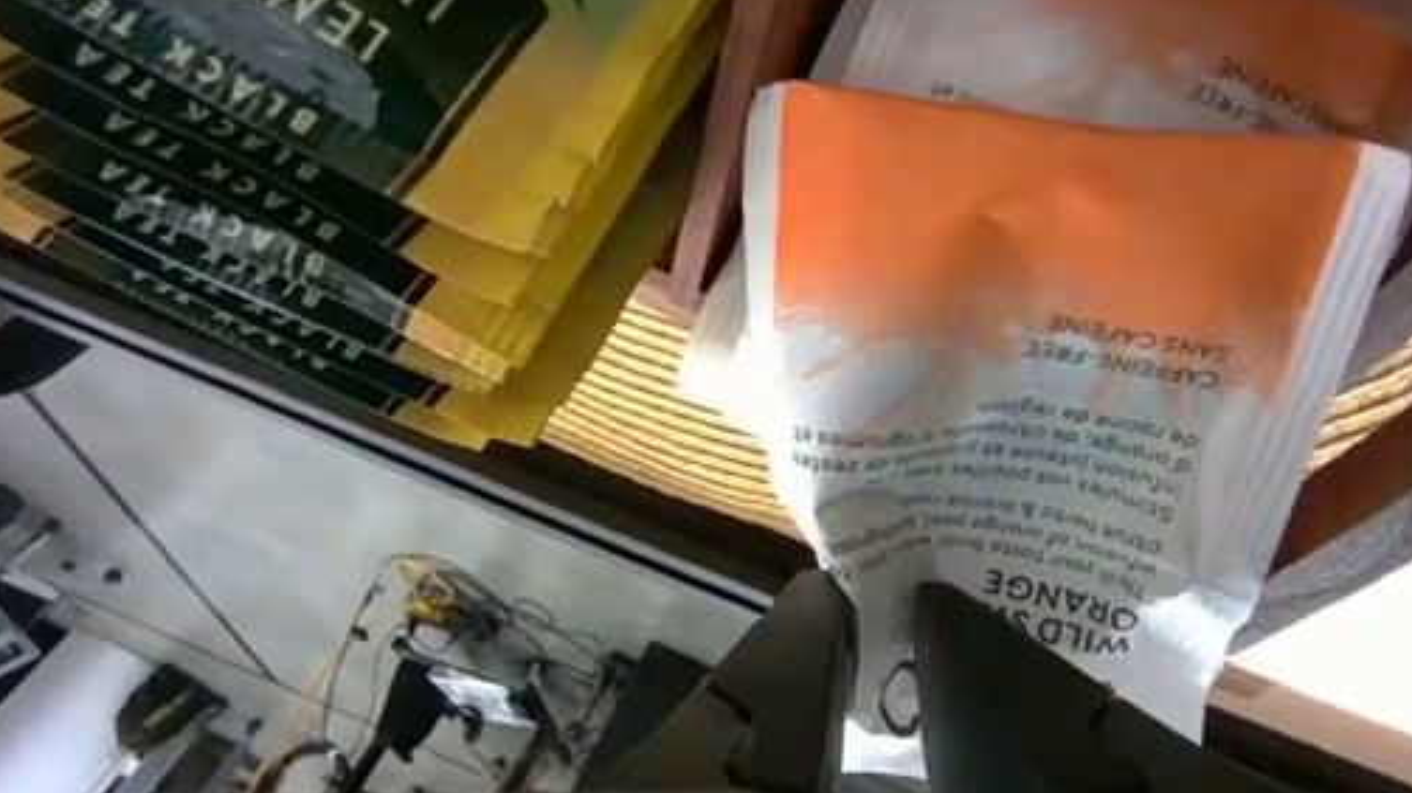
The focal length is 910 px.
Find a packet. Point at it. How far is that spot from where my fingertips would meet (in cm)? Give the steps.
Where the fingertips would meet: at (888, 618), depth ≈ 11.0 cm
Packet: at (1061, 296), depth ≈ 9.5 cm
Ahead = object depth - fingertip depth = 9.5 - 11.0 = -1.5 cm
Right of the fingertips ≈ 1.7 cm
Down from the fingertips ≈ -3.6 cm
Distance = √(ahead² + right² + down²) = √((-1.5)² + 1.7² + (-3.6)²) = 4.3 cm
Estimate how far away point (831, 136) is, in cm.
9.3
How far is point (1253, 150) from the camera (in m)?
0.090
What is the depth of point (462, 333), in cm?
9.5
